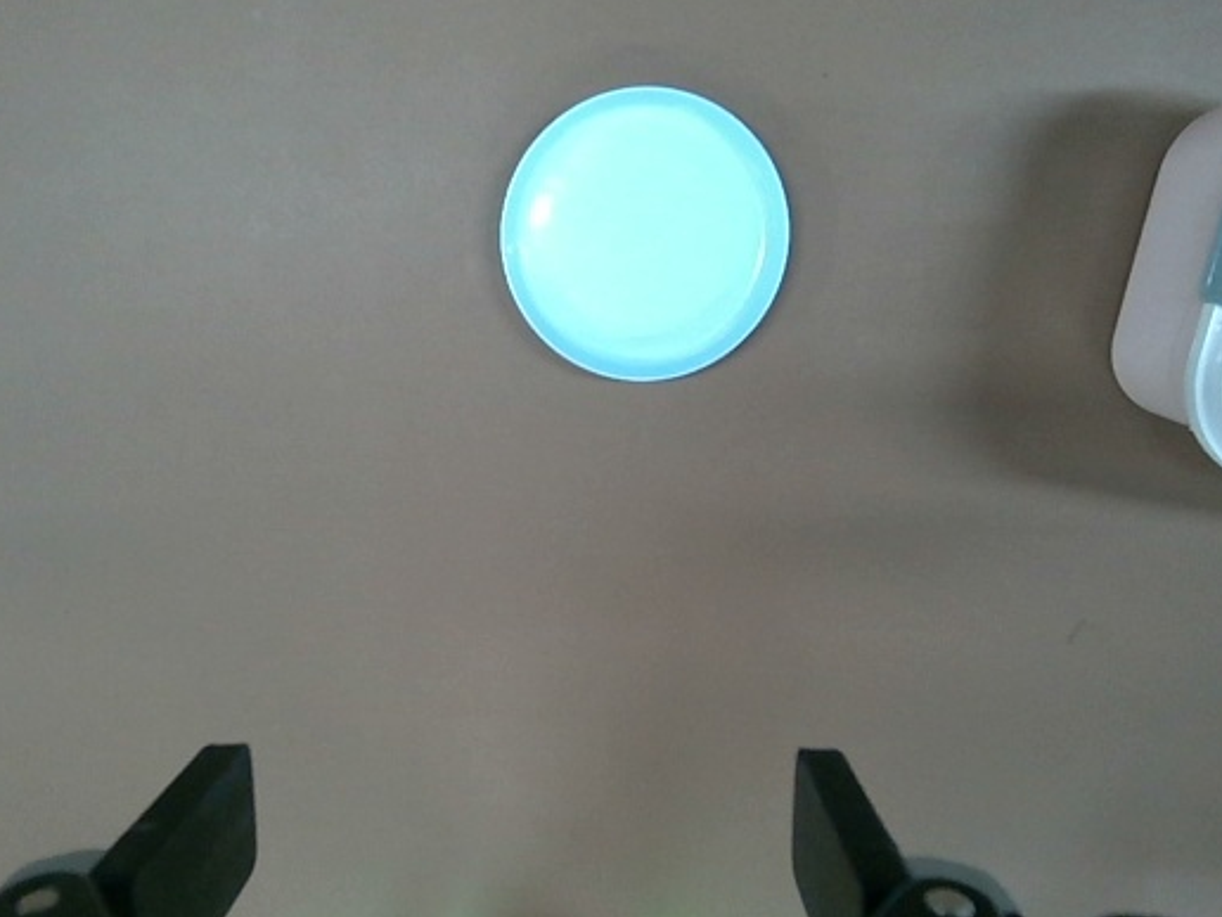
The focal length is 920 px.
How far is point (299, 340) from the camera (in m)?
0.632
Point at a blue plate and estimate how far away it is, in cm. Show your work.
Location: (645, 228)
Endpoints: (645, 88), (645, 380)
Apparent size = 380 - 88 = 292 px
Physical size ≈ 18.4 cm
Depth = focal length · physical size / apparent size = 920 · 18.4 / 292 = 58.0 cm
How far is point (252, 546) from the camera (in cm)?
66.3
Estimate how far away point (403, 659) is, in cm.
67.6
